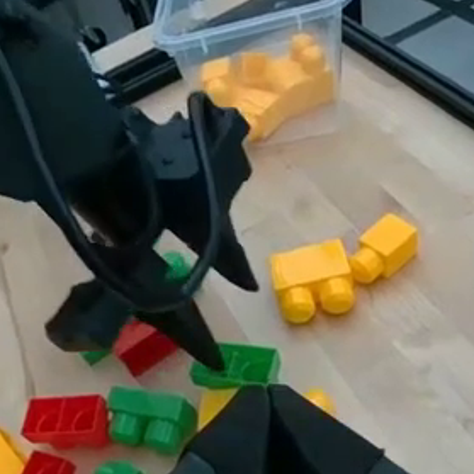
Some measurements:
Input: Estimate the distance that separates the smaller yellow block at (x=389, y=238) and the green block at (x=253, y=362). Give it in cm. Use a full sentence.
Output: The 3D distance between the smaller yellow block at (x=389, y=238) and the green block at (x=253, y=362) comes to 15.4 cm.
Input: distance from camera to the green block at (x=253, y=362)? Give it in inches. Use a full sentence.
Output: Measured from the camera, the green block at (x=253, y=362) is 16.2 in away.
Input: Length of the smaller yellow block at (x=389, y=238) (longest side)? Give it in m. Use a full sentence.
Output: End to end, the smaller yellow block at (x=389, y=238) spans about 0.063 m.
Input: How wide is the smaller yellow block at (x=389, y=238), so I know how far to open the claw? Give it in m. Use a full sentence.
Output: Edge to edge, the smaller yellow block at (x=389, y=238) spans 0.041 m.
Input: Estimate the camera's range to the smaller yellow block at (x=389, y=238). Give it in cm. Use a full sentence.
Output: The smaller yellow block at (x=389, y=238) lies at roughly 44.9 cm from the camera.
